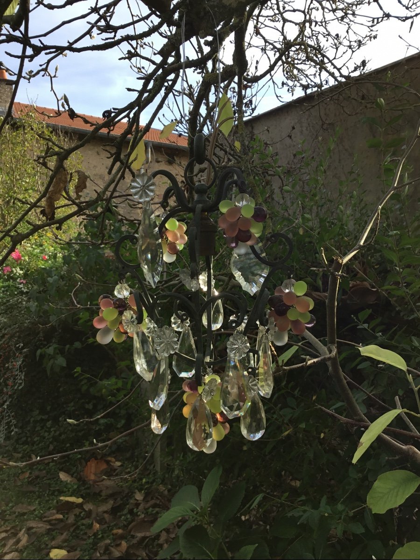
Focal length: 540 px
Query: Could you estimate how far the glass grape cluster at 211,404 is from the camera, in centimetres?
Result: about 76.0 centimetres
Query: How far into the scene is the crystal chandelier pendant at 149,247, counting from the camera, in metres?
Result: about 0.740 metres
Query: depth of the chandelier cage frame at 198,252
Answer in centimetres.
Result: about 79.8 centimetres
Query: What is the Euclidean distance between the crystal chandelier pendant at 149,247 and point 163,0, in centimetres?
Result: about 66.1 centimetres
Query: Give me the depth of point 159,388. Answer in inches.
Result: about 28.6 inches
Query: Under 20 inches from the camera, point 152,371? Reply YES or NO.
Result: NO
